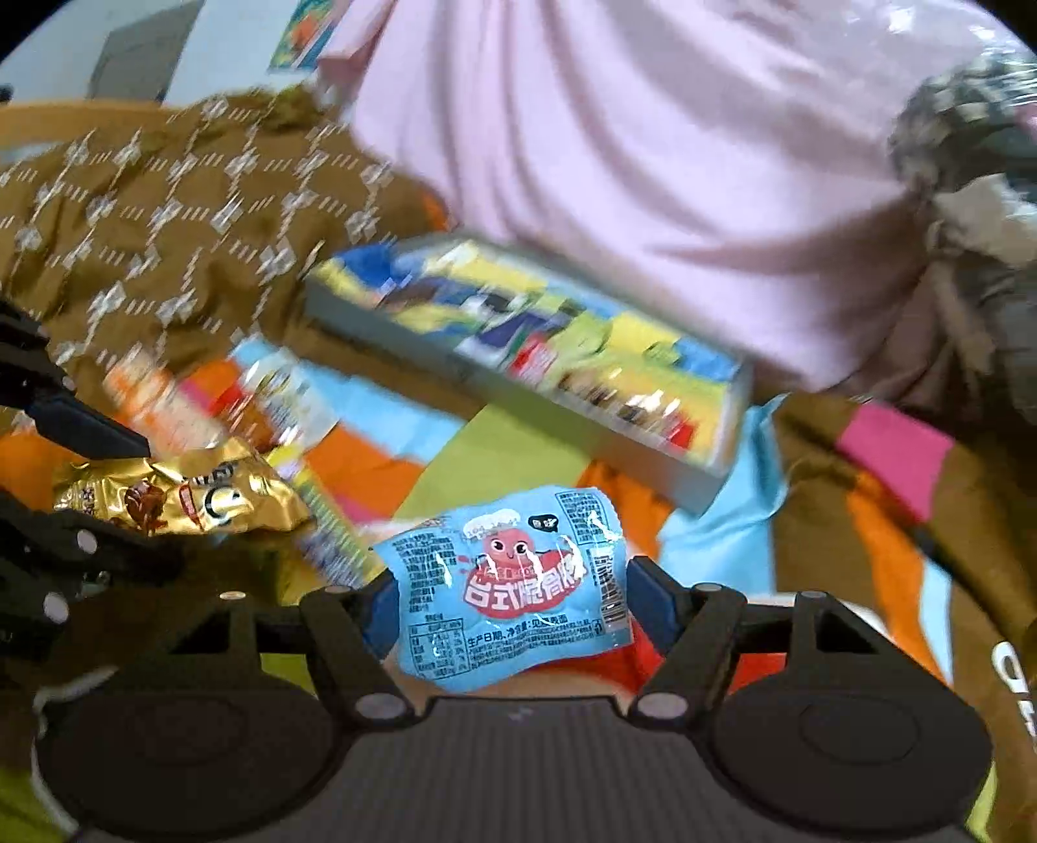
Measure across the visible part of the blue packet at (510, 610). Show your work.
Real size ≈ 5.3 cm
Endpoints: (482, 504), (527, 670)
Size in pixels = √((527 - 482)² + (670 - 504)²) = 172 px
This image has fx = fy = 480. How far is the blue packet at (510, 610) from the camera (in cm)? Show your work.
Distance from the camera = focal length × real size / size in pixels = 480 × 5.3 / 172 = 14.8 cm
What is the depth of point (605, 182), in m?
0.483
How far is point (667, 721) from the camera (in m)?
0.053
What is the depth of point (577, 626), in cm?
13.8
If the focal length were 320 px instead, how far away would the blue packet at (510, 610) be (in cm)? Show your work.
Distance from the camera = focal length × real size / size in pixels = 320 × 5.3 / 172 = 9.9 cm
